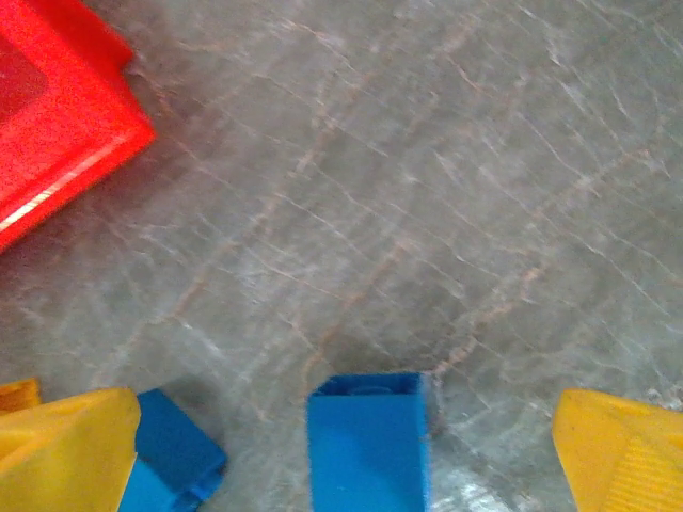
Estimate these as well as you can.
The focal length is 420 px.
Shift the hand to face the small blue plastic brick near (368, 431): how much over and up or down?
Right by 1 cm and down by 2 cm
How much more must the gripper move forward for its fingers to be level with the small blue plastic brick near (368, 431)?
About 1 cm
